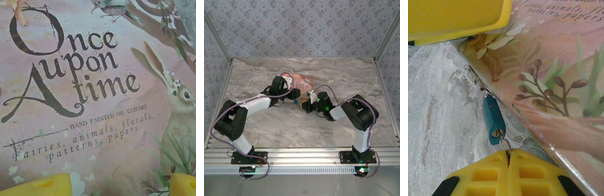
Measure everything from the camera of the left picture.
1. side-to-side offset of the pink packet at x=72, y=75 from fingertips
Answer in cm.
left by 2.1 centimetres
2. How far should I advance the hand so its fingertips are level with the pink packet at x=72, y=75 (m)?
0.035 metres
